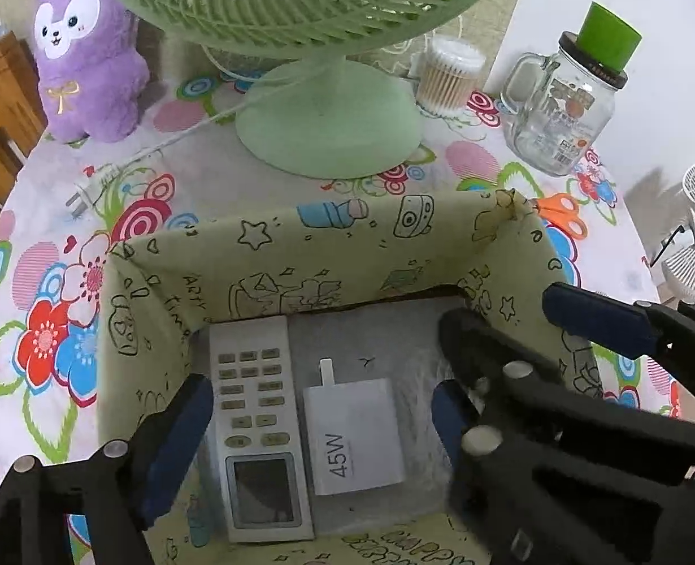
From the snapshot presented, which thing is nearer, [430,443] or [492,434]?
[492,434]

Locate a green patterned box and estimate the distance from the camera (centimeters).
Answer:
(317, 232), 13.7 centimeters

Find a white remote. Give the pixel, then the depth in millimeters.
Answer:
[255, 430], 158 millimeters

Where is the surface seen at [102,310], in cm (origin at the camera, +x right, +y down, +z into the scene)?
(-9.2, 1.1, 10.8)

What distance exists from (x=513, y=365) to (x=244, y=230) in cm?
10.5

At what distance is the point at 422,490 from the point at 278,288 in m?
0.14

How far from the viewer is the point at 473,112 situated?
0.34m

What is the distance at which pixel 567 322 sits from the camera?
0.12 meters

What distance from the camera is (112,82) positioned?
8.73 inches

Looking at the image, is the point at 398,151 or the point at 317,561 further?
the point at 398,151

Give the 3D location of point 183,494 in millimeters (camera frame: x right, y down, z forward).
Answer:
(-74, 98, 125)

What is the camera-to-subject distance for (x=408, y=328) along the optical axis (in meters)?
0.21

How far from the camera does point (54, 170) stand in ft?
0.82

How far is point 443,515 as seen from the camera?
149 mm

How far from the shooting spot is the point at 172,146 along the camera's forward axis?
0.27 meters

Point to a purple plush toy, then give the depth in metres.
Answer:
[91,57], 0.193 metres

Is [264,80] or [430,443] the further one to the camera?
[264,80]

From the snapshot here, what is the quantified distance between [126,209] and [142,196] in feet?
0.06

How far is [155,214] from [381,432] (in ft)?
0.74

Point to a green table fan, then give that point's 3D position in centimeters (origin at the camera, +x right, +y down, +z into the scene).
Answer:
(322, 119), at (-1.9, -13.7, 27.0)

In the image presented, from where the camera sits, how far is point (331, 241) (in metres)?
0.14
